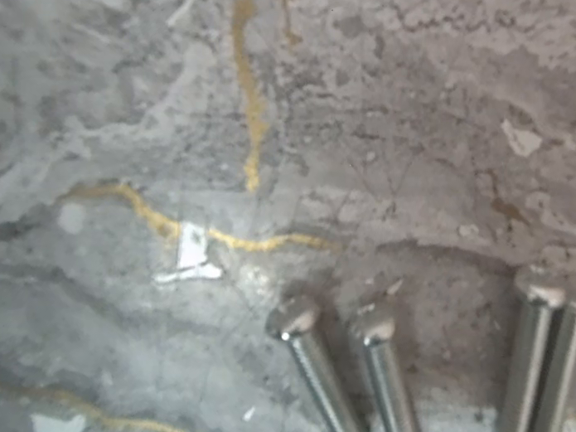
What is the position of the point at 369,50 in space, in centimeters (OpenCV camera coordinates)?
(1.3, -2.4, 8.6)

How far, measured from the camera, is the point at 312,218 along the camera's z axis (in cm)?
9.9

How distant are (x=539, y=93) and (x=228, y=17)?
5.0 cm

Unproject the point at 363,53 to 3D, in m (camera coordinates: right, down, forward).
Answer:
(0.012, -0.024, 0.086)

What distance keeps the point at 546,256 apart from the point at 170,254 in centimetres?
6.5

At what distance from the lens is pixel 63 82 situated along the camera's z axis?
0.100 metres

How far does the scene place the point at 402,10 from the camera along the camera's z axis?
82 millimetres

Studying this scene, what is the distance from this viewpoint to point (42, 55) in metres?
0.099

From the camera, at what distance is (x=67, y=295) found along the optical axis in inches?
4.51

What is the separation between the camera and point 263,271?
10.4 cm

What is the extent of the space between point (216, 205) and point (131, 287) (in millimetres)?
22

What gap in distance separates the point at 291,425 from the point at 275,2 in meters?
0.073

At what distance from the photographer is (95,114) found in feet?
0.330

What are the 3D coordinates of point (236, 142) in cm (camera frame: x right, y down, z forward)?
(-0.7, -1.2, 9.7)

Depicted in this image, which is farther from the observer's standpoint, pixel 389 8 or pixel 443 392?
pixel 443 392

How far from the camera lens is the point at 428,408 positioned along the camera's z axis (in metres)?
0.107

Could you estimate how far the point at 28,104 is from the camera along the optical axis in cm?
10.3

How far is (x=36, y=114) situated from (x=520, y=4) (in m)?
0.078
